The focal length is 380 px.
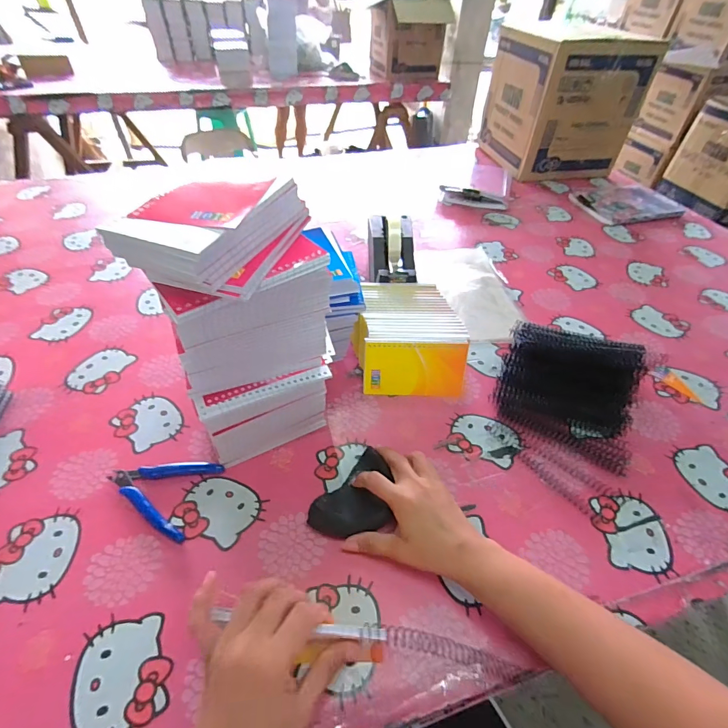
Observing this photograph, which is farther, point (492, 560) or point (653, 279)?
point (653, 279)

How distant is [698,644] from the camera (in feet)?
3.371

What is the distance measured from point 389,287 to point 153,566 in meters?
0.437

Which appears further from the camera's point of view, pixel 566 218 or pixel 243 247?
pixel 566 218

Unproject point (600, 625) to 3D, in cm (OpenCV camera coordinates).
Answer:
(18.3, 20.2, 29.7)

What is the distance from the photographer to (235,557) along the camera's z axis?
1.257 feet

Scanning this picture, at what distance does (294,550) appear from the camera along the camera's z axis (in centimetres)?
38.8

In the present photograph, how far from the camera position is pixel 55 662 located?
1.057ft

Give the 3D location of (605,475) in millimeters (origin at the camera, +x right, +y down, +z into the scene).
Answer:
(280, 129, 446)

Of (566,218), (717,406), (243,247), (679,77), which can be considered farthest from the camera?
(679,77)

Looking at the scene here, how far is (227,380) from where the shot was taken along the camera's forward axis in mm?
367

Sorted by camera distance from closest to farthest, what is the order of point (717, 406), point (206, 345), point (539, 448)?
point (206, 345) → point (539, 448) → point (717, 406)

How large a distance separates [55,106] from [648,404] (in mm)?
2276

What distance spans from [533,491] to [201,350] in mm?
381

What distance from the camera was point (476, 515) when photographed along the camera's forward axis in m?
0.417

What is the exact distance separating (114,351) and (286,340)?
356 millimetres

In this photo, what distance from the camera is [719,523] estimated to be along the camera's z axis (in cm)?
41.5

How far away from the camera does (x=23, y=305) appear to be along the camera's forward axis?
2.092ft

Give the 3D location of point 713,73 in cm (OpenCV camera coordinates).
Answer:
(140.2, -116.6, 154.2)

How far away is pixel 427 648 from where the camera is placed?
0.337m

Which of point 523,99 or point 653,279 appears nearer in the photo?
point 653,279

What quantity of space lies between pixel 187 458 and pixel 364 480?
218 millimetres

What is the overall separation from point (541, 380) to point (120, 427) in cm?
54.8
